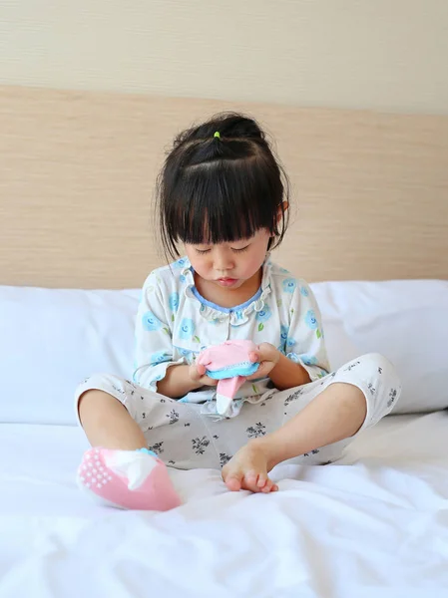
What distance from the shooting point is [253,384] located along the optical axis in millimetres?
1275

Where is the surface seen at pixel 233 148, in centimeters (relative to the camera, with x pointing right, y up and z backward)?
(2, 24, -121)

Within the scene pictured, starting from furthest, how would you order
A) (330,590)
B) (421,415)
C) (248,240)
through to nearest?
(421,415)
(248,240)
(330,590)

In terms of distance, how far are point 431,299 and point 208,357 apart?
68cm

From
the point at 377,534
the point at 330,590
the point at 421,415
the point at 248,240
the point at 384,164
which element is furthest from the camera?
the point at 384,164

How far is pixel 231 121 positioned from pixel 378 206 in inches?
28.5

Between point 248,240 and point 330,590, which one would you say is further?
point 248,240

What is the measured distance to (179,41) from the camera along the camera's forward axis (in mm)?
1780

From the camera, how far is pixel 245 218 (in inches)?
46.0

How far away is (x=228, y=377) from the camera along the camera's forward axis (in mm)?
1146

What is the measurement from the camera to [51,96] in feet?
5.65

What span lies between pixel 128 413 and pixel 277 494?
27 centimetres

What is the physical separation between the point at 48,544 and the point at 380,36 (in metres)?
1.52

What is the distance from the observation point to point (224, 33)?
5.90 ft

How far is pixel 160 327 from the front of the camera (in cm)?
130

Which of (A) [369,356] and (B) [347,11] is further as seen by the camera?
(B) [347,11]

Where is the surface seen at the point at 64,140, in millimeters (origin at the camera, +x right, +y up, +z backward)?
(-361, 360, -1739)

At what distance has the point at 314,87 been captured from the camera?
186cm

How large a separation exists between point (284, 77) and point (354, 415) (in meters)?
1.01

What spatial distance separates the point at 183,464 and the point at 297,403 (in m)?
0.21

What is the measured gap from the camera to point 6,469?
113cm

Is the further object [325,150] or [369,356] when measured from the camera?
[325,150]

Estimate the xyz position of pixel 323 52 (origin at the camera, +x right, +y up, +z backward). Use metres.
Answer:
(0.24, 0.60, -1.85)
